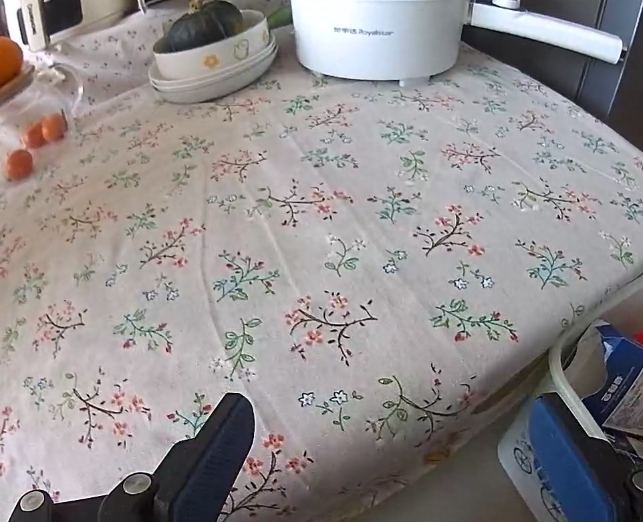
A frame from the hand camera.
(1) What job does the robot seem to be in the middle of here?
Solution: Unclear; perhaps tidying a table
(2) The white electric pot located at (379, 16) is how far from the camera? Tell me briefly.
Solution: Its depth is about 39.8 cm.
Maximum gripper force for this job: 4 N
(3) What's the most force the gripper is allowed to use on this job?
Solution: 4 N
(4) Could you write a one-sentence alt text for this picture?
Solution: Two dark gripper fingers reach over a table with a floral cloth, with a white pot, stacked bowls and orange fruit toward the back.
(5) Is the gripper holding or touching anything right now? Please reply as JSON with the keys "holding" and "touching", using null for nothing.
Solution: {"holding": null, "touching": null}
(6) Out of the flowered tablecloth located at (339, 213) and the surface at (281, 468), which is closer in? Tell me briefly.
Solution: The surface at (281, 468) is nearer the lens.
